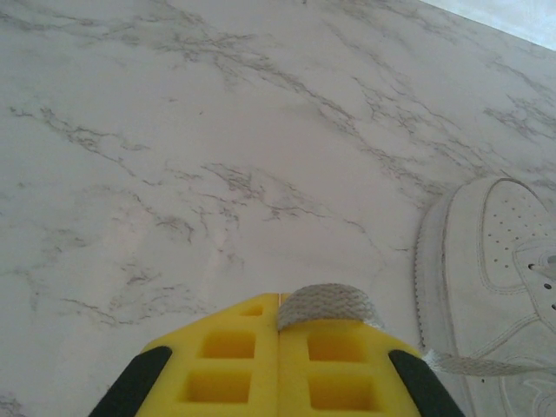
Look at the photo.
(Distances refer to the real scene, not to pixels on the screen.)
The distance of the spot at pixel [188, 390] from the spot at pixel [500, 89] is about 46.8 centimeters.
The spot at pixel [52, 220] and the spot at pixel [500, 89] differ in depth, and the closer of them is the spot at pixel [52, 220].
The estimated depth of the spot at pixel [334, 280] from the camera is 24.1 centimeters.
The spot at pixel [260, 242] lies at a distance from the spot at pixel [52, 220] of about 13.4 centimeters.
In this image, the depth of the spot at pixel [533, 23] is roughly 44.1 centimeters.
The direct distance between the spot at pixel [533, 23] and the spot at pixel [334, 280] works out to 46.1 centimeters.
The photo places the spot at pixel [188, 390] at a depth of 6.0 centimeters.
